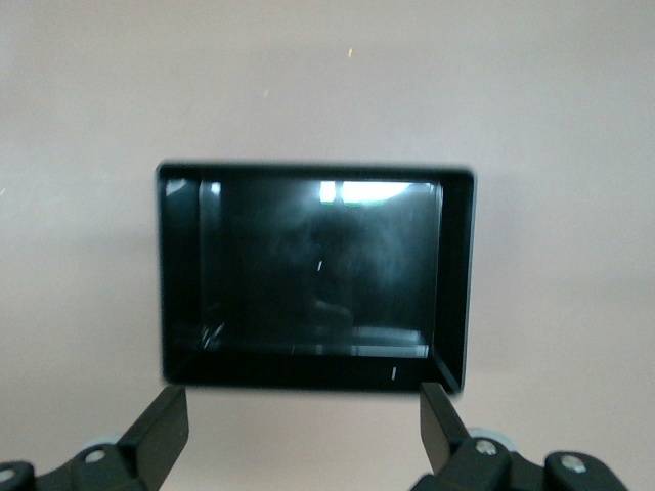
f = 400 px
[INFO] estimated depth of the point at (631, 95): 18.1 in.
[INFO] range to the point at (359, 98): 18.7 in.
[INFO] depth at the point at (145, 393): 20.9 in.
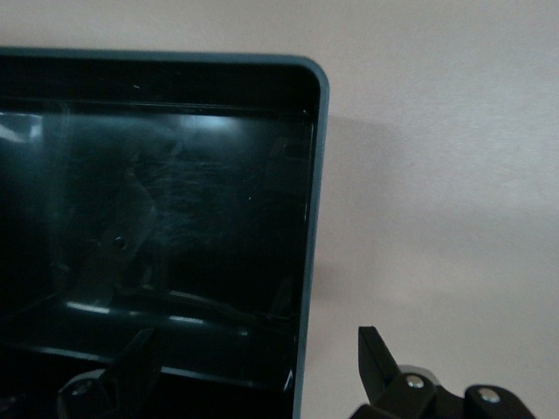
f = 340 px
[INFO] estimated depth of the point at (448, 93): 8.8 in.
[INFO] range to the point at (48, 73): 7.4 in.
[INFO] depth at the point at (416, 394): 3.8 in.
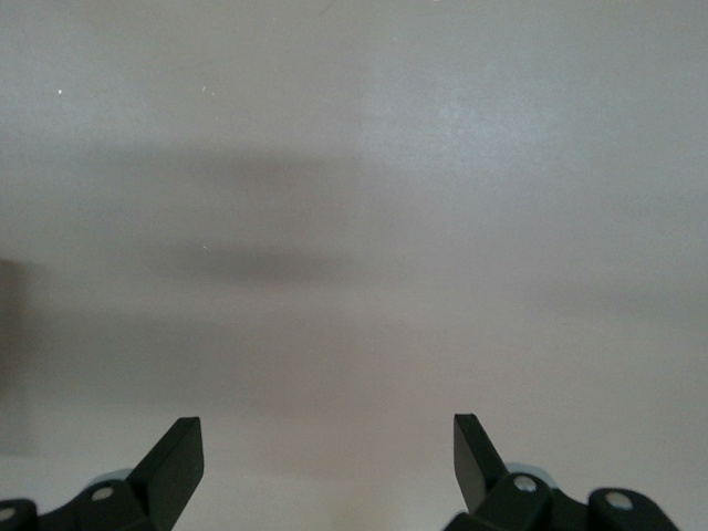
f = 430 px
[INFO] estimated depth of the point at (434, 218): 17.0 in.
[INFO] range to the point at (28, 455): 20.4 in.
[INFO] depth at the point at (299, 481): 20.5 in.
